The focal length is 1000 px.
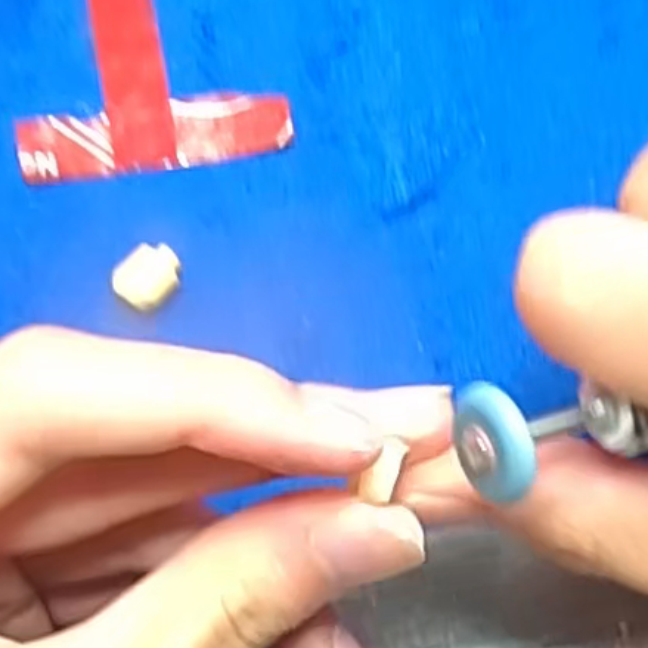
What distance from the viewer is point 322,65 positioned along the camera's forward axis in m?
0.229

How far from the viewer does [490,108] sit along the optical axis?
0.227 m

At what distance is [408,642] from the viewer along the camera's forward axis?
199mm

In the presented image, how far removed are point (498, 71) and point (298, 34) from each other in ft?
0.149

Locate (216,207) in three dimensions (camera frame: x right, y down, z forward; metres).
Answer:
(-0.024, -0.025, 0.220)

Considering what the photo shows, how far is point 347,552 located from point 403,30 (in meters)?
0.136

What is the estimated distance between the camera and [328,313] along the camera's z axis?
214 millimetres

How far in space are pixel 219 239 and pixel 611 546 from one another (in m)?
0.114

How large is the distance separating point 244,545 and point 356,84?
0.122m

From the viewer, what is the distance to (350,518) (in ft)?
0.449

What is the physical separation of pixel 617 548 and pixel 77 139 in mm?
145

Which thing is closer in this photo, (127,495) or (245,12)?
(127,495)

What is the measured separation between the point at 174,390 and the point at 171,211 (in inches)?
3.89

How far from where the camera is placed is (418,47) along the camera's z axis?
9.03 inches

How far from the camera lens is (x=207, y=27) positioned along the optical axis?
22.9 cm

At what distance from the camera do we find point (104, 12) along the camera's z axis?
0.746 feet

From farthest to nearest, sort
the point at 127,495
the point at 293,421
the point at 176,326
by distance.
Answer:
the point at 176,326 > the point at 127,495 > the point at 293,421

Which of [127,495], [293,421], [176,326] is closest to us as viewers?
[293,421]

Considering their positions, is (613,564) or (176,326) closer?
(613,564)

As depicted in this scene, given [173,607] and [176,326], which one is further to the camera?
[176,326]

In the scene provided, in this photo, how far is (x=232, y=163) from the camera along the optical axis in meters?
0.221

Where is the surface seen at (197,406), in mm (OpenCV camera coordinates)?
(-16, 11, 126)

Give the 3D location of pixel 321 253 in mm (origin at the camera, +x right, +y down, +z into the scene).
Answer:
(-1, -15, 217)
